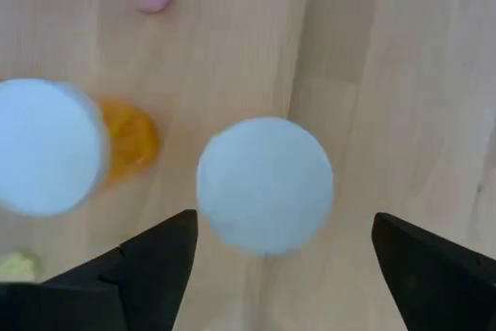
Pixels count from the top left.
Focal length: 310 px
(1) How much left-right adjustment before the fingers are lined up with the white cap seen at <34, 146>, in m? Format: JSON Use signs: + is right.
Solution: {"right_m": -0.082}
